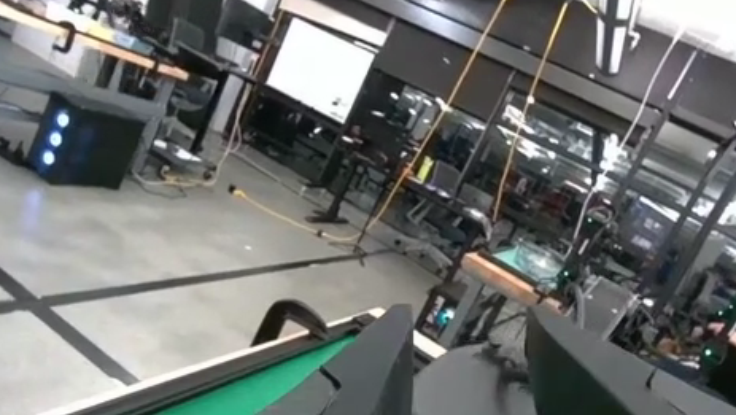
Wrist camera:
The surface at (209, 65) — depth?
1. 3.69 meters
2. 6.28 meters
1
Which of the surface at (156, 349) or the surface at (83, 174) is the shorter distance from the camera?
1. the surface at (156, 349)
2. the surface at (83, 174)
1
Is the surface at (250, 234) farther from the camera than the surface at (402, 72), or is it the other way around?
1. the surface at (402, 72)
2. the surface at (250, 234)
1
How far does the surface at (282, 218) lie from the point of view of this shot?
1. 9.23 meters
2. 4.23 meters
2
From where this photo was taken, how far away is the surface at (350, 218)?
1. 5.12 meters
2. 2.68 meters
1
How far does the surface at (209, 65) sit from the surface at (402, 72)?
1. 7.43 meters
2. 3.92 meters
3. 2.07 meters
3
